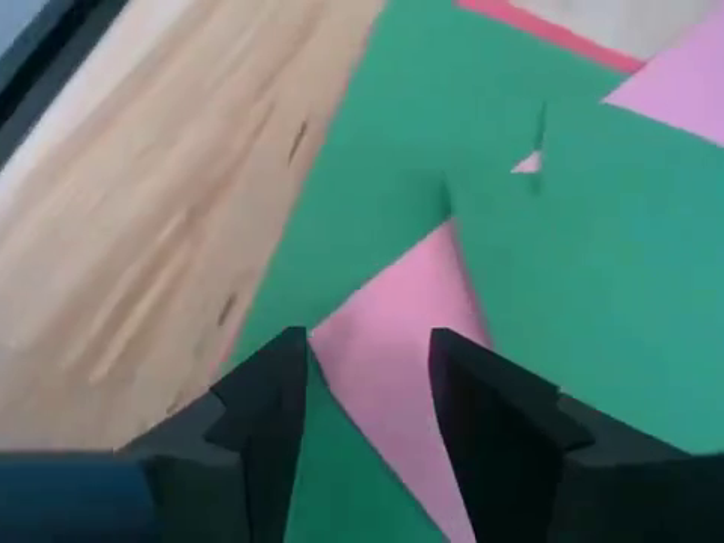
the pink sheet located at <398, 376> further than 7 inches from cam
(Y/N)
N.
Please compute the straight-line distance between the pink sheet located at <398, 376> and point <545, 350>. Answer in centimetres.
~3.9 centimetres.
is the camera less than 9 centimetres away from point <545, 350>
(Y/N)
N.
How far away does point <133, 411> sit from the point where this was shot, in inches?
~4.0 inches.
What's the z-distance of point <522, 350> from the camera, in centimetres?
~12.5 centimetres.
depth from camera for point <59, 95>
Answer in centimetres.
~12.4 centimetres.
